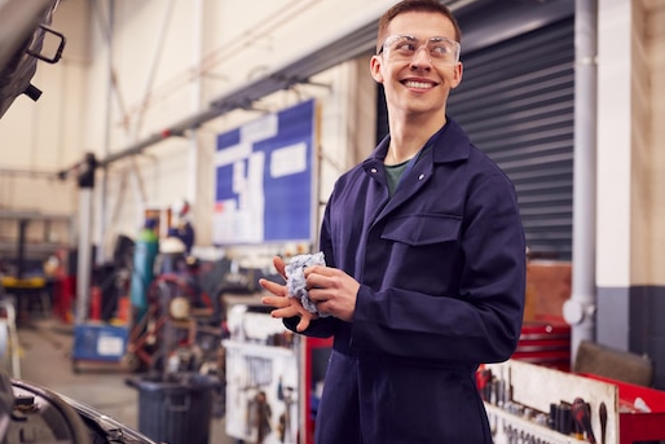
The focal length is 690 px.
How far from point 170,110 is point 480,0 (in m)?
6.89

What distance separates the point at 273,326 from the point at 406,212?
3.12 metres

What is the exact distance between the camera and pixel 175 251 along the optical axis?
729cm

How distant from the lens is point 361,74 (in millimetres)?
6133

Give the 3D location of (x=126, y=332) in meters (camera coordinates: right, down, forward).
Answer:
(-2.27, 1.21, 7.57)

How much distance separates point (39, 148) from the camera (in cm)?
1555

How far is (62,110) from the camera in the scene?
15687 mm

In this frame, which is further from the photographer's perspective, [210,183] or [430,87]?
[210,183]

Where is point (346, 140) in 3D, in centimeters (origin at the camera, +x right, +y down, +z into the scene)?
(12, -72, 613)

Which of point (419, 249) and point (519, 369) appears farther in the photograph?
point (519, 369)

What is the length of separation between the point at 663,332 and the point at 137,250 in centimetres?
626

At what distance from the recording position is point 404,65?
1387mm

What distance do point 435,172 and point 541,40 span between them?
3.56 meters

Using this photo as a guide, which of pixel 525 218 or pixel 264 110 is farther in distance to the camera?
pixel 264 110

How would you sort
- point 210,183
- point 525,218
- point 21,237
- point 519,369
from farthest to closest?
point 21,237 → point 210,183 → point 525,218 → point 519,369

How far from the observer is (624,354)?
306cm

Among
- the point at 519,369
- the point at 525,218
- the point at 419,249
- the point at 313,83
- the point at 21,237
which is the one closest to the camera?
the point at 419,249

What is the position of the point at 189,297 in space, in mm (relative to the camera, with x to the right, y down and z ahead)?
(-1425, 748, 6871)

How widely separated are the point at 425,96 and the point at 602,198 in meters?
2.49

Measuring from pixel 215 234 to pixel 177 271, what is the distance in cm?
119

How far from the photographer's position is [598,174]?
3602 mm

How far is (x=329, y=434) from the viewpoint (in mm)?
1424

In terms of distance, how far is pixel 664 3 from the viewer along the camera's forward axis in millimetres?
3455
